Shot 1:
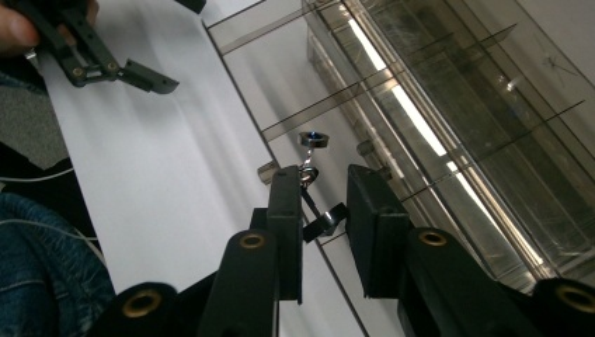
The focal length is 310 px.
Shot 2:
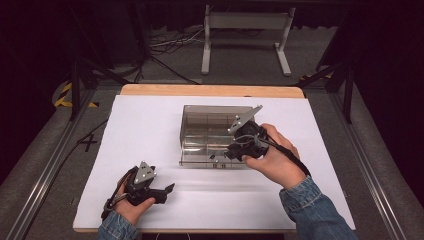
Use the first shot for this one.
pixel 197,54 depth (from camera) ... 29.1cm.
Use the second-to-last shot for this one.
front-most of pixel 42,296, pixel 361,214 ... Pixel 361,214.
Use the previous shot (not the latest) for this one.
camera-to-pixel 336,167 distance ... 25.7cm.
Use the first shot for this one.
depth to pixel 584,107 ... 20.7cm.
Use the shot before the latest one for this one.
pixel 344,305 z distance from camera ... 22.9cm.
